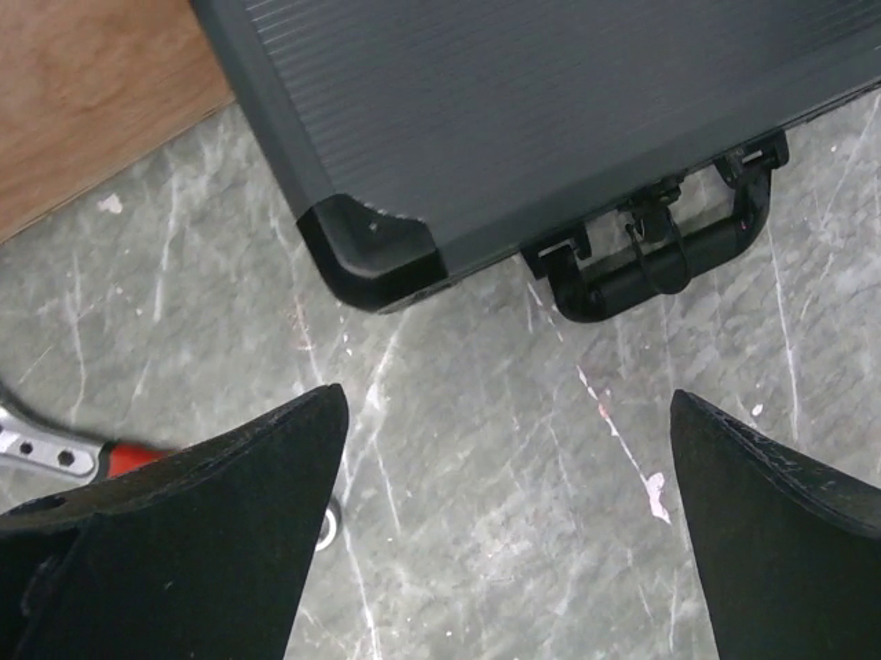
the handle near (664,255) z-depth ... 33.9 cm
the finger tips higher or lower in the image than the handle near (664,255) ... lower
